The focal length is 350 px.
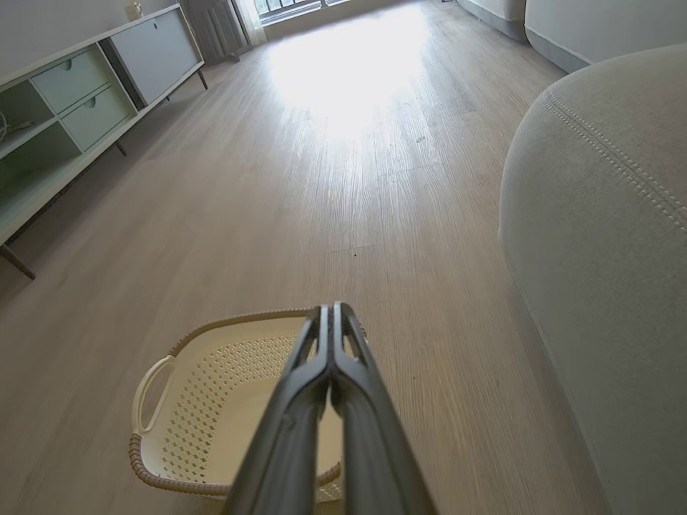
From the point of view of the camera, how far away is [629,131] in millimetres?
295

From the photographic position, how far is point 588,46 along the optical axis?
0.927 metres

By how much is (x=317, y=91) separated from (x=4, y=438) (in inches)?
65.35

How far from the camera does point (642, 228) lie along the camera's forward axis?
0.846 ft

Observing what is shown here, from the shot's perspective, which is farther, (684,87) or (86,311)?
(86,311)

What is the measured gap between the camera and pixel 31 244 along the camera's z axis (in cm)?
125.3

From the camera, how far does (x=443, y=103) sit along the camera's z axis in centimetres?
122.9

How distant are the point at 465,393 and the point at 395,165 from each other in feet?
2.222

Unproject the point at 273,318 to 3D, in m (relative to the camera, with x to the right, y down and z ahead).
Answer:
(-0.098, 0.085, 0.486)

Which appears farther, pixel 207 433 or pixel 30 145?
pixel 30 145

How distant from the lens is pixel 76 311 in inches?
34.66

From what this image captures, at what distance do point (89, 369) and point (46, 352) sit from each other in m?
0.179

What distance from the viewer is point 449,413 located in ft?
1.638

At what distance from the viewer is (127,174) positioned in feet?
5.001

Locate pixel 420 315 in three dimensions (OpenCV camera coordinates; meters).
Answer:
(0.135, 0.103, 0.626)

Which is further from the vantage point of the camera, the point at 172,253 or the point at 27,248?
the point at 27,248

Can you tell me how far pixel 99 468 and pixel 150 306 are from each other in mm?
363
